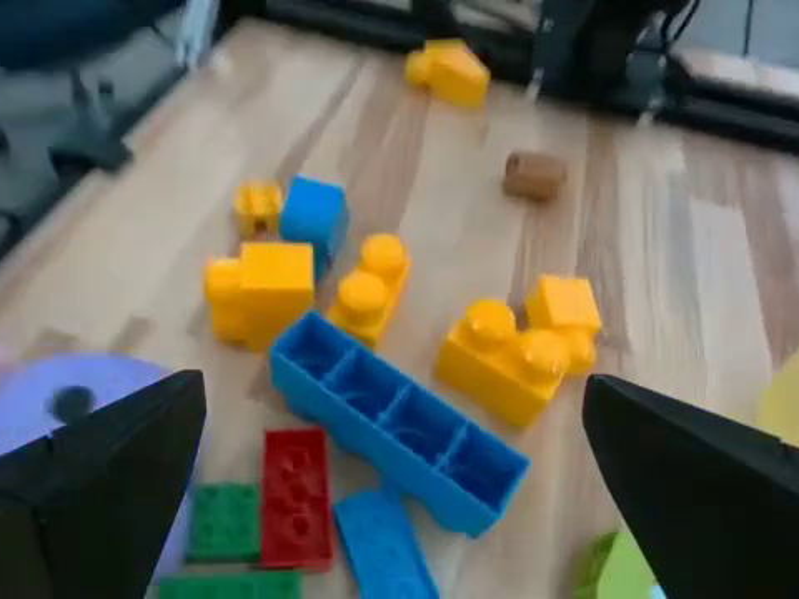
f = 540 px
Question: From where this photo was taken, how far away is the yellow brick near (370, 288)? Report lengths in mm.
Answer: 296 mm.

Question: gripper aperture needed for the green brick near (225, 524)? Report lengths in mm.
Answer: 30 mm.

